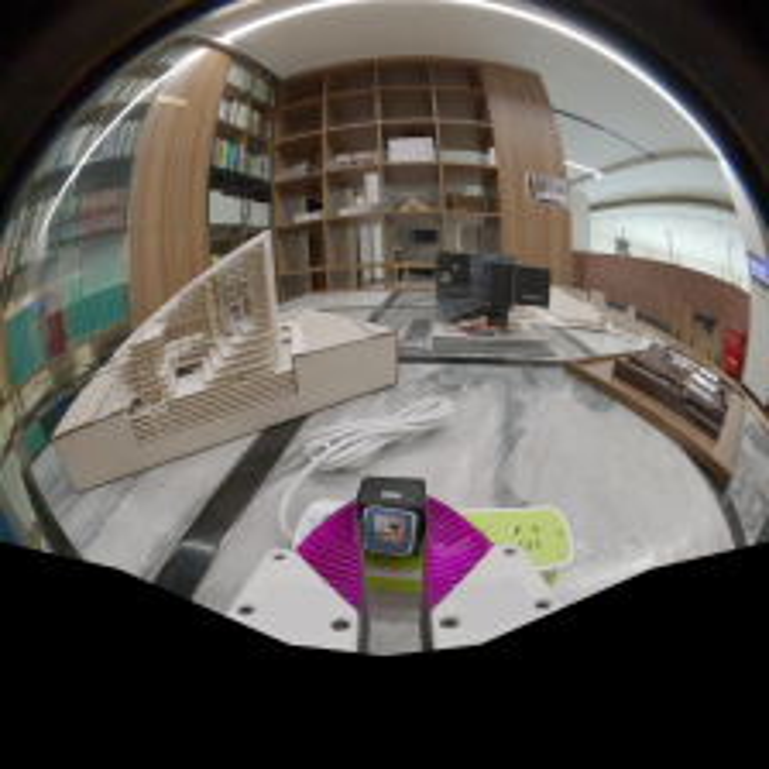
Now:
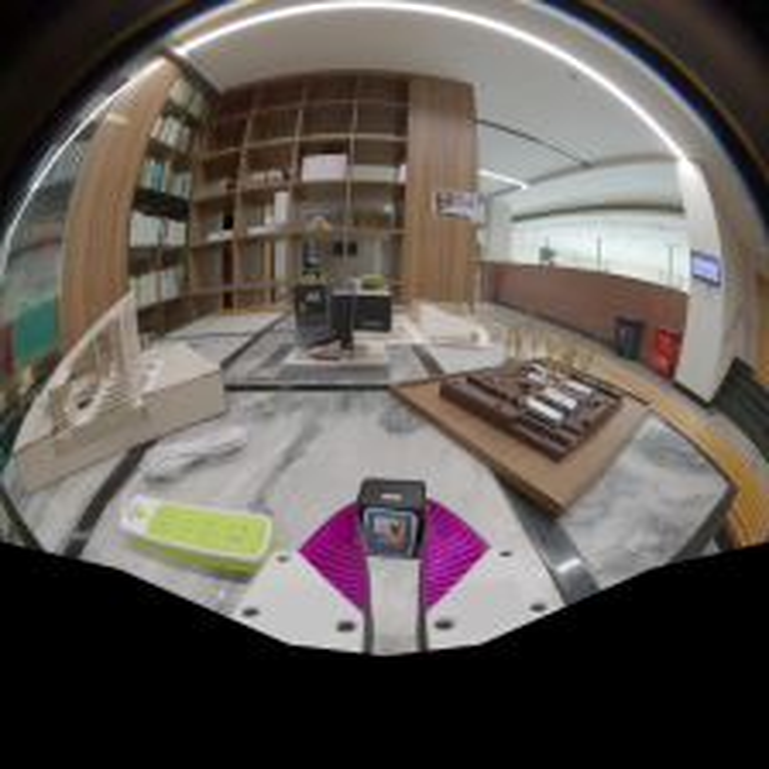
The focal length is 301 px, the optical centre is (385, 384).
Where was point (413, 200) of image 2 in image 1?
[507, 184]
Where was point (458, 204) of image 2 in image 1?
[549, 190]
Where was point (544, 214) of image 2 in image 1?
[619, 204]
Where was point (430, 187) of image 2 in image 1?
[522, 171]
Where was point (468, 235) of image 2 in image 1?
[562, 221]
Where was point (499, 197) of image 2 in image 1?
[575, 185]
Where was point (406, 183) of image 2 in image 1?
[498, 167]
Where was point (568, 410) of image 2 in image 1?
[712, 394]
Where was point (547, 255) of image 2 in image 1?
[622, 246]
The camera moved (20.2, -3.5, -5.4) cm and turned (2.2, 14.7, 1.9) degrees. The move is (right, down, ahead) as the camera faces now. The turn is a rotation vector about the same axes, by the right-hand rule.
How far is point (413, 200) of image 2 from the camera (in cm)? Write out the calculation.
Match in image 1: (507, 184)
Lens distortion: too large to triangulate
Depth by eye ≈ 243.3 cm
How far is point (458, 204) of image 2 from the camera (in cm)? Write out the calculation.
Match in image 1: (549, 190)
Lens distortion: too large to triangulate
Depth by eye ≈ 248.5 cm
